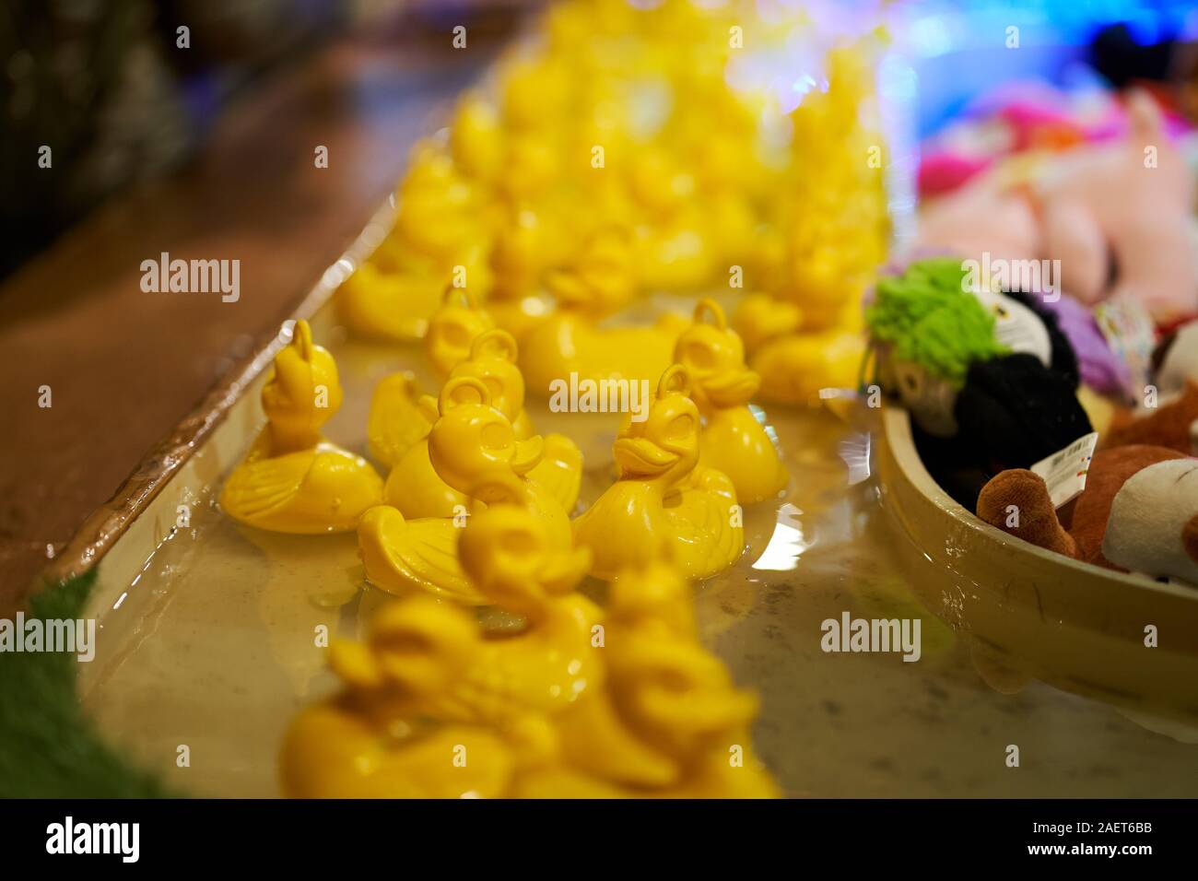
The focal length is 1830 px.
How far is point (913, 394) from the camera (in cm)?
104.4
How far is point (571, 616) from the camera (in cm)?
79.5
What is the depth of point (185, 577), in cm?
96.7
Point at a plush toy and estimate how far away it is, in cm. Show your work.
Location: (974, 373)
Edges: (898, 275), (1039, 459)
Span in the image = √((1039 - 898)² + (459 - 275)²) = 232 px
Actual span ≈ 13.0 cm
Distance from the camera = focal length × actual span / span in the image = 1830 × 13.0 / 232 = 102.5 cm
